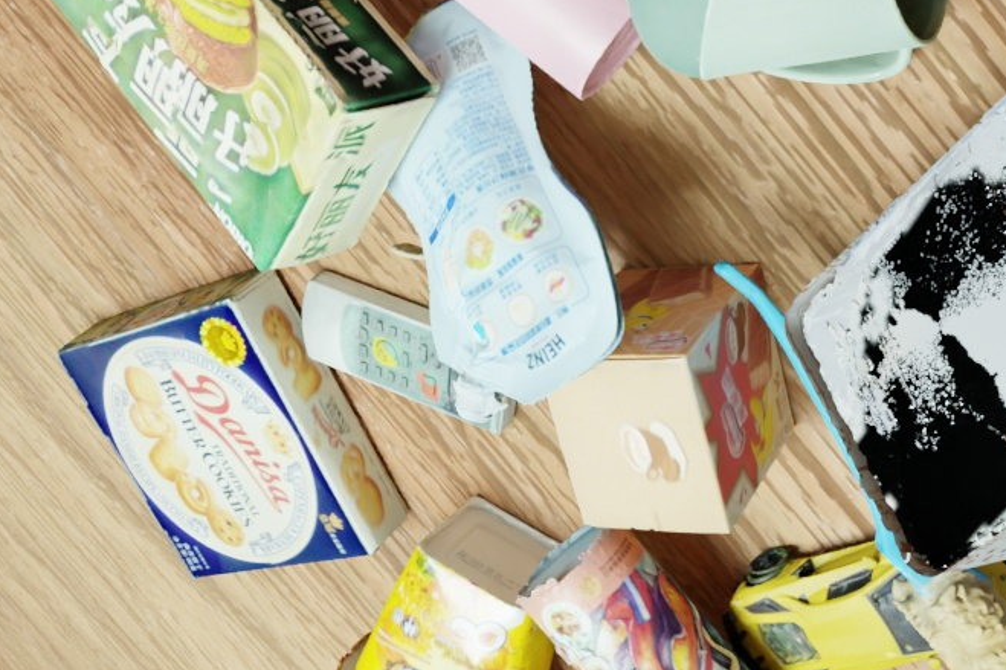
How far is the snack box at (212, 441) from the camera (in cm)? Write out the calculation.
Edges: (156, 299), (305, 563)
Real size ≈ 19.1 cm
Size in the image = √((305 − 156)² + (563 − 299)²) = 303 px
Focal length ≈ 1400 px
Distance from the camera = focal length × real size ÷ size in the image = 1400 × 19.1 ÷ 303 = 88.3 cm
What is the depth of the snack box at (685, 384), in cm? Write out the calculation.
Edges: (670, 267), (670, 532)
Real size ≈ 12.5 cm
Size in the image = 532 − 267 = 265 px
Distance from the camera = focal length × real size ÷ size in the image = 1400 × 12.5 ÷ 265 = 66.0 cm
